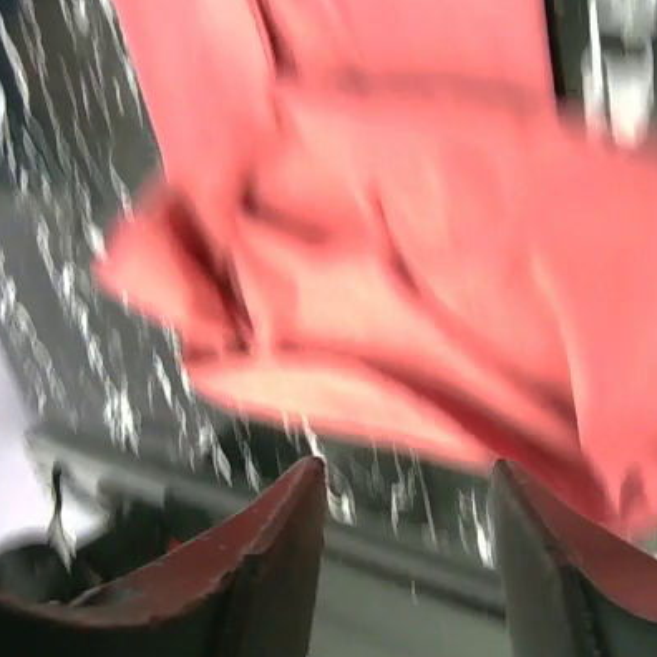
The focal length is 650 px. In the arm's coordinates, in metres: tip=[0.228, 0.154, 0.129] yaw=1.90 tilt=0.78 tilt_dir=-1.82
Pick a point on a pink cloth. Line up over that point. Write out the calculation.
Pink cloth: at (493, 266)
Going straight down, the gripper lands at: (610, 332)
Gap right in the picture ~ -0.050 m
Gap up in the picture ~ 0.014 m
Picture right, in the arm's axes = (cos(yaw), sin(yaw)) = (cos(1.90), sin(1.90)) = (-0.323, 0.946)
Picture up, in the arm's axes = (-sin(yaw), cos(yaw)) = (-0.946, -0.323)
Move = gap right * picture right + gap up * picture up = -0.050 * (-0.323, 0.946) + 0.014 * (-0.946, -0.323) = (0.003, -0.052) m
Goal = tip + move = (0.228, 0.154) + (0.003, -0.052) = (0.231, 0.102) m
Distance to move = sqrt(0.003**2 + (-0.052)**2) = 0.052 m
Lined up to begin with (within 0.02 m)? 0.052 >= 0.02, so no
